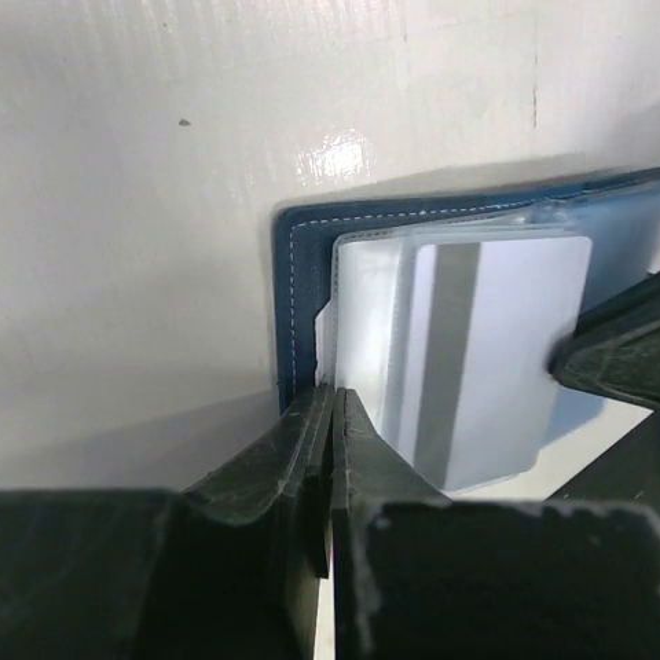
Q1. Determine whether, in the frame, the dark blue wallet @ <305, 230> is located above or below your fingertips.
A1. above

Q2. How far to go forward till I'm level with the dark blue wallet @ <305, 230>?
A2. 0.8 in

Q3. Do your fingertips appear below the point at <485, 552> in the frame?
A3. no

